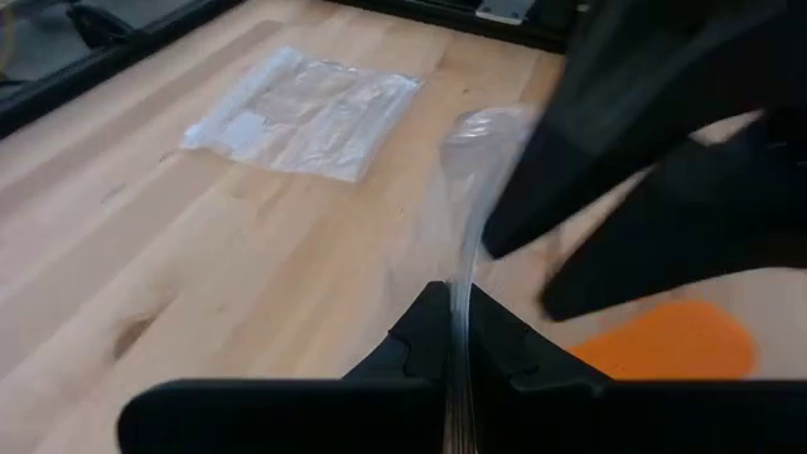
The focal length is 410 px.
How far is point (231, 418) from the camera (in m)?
0.034
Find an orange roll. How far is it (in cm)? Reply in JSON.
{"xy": [667, 341], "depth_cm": 19.5}
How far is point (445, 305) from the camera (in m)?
0.088
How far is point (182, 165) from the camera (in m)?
0.315
